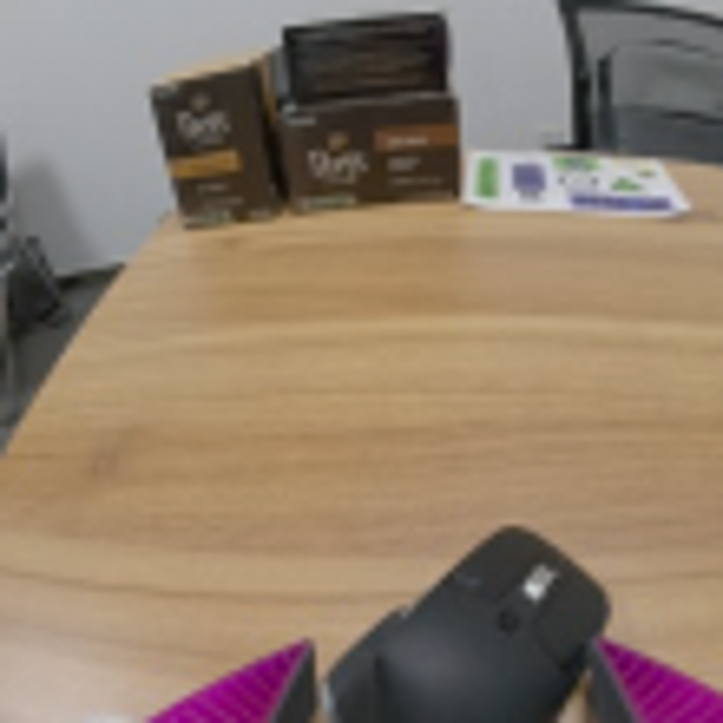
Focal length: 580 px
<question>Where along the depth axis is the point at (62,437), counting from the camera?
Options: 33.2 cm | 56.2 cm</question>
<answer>33.2 cm</answer>
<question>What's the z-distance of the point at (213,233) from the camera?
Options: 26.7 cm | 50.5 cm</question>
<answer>50.5 cm</answer>
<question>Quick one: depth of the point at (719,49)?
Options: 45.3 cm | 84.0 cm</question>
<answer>84.0 cm</answer>
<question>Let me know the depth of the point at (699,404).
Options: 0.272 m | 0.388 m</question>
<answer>0.272 m</answer>
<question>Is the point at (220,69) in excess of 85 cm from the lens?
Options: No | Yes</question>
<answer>No</answer>
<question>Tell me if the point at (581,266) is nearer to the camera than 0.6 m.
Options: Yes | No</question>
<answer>Yes</answer>
